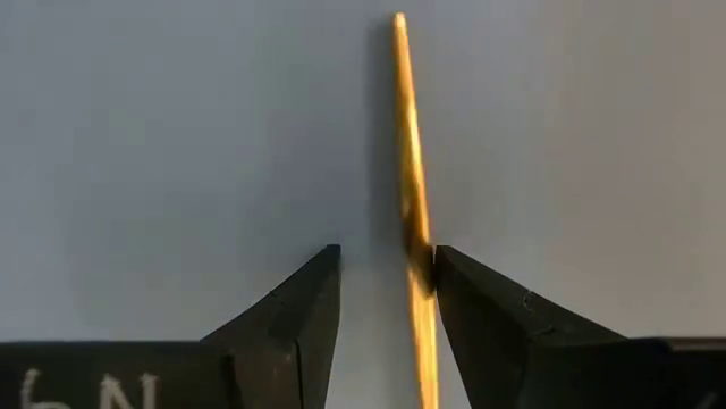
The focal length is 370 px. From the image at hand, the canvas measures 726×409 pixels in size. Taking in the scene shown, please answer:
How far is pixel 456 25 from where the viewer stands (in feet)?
0.335

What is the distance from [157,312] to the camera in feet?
0.366

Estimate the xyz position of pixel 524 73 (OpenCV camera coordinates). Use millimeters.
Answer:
(48, -38, 107)

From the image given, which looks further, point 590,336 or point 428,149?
point 428,149

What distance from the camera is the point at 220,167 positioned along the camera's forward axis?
0.104 meters

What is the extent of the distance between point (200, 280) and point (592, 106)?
130mm

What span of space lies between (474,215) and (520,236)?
18 mm

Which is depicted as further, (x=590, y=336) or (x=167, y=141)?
(x=167, y=141)

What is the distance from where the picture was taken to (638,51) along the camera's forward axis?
0.109 meters

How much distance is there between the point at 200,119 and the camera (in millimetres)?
100

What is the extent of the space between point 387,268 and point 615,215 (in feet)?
0.256

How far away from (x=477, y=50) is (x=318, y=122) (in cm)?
4.9

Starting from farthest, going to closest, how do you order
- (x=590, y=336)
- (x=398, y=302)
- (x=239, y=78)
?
1. (x=398, y=302)
2. (x=239, y=78)
3. (x=590, y=336)

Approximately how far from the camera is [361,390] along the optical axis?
125 millimetres

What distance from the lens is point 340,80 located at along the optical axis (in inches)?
4.02

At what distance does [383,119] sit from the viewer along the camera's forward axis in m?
0.106

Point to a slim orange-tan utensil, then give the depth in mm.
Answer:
(411, 170), 104 mm

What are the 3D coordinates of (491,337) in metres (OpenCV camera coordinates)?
(0.026, 0.027, 0.074)
